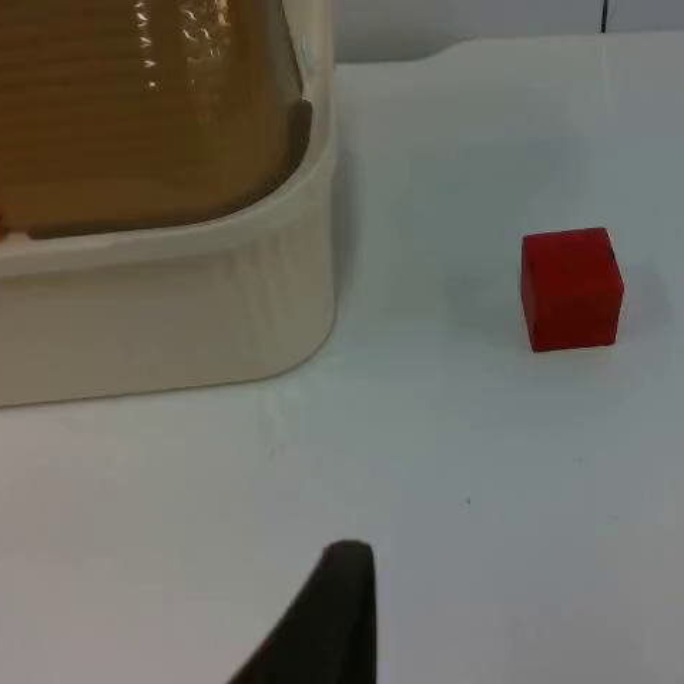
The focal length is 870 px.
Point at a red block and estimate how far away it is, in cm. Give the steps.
Position in the image: (573, 288)
Endpoints: (566, 231), (578, 347)
Span in the image = √((578 − 566)² + (347 − 231)²) = 117 px
Real span ≈ 6.7 cm
Depth = focal length × real span ÷ span in the image = 870 × 6.7 ÷ 117 = 49.8 cm
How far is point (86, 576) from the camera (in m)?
0.44
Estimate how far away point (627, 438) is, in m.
0.47
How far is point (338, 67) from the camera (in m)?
0.73
